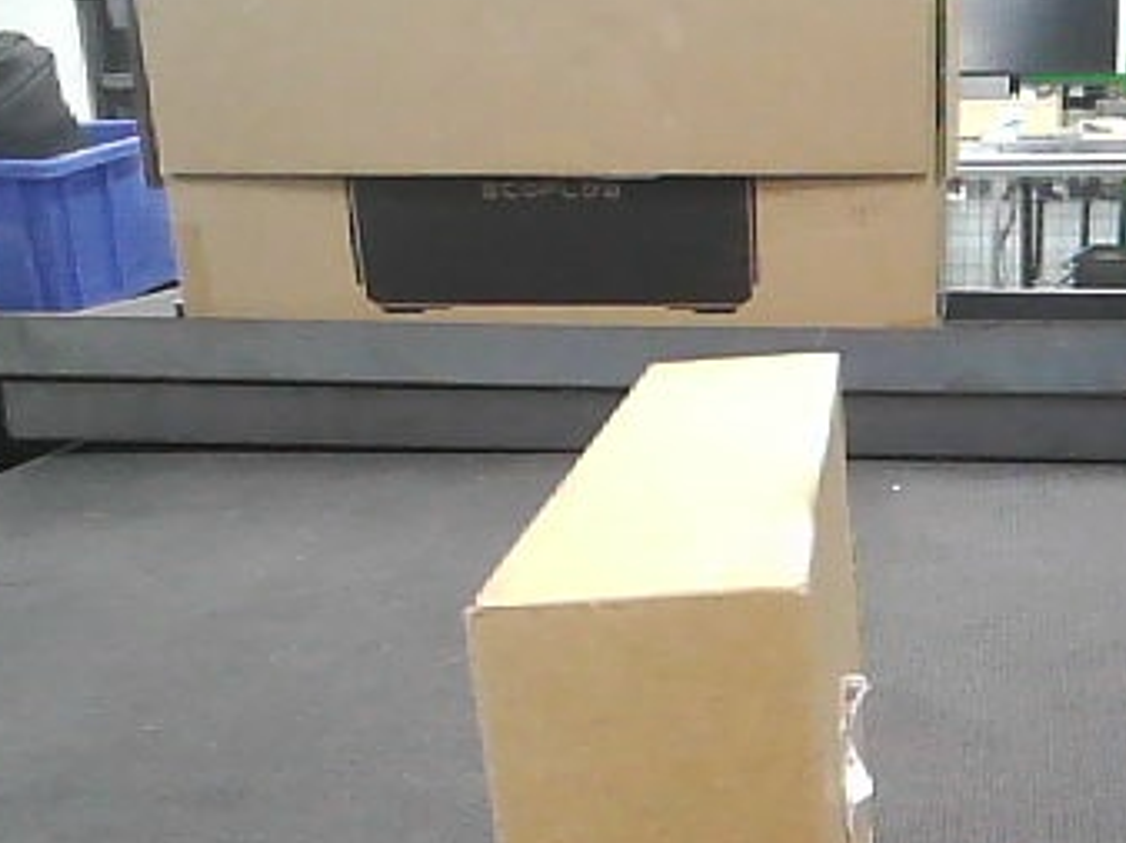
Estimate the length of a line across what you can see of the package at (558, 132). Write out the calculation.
Actual span ~ 45.2 cm
Opposite edges: (153, 138), (946, 127)
Apparent span = sqrt((946 - 153)**2 + (138 - 127)**2) = 793 px
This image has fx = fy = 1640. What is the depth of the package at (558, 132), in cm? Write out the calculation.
Distance = focal length * actual span / apparent span = 1640 * 45.2 / 793 = 93.5 cm
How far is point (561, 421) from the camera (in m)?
0.974
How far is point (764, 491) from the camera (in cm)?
31.0
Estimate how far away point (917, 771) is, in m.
0.551
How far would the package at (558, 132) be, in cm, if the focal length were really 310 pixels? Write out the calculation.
Distance = focal length * actual span / apparent span = 310 * 45.2 / 793 = 17.7 cm
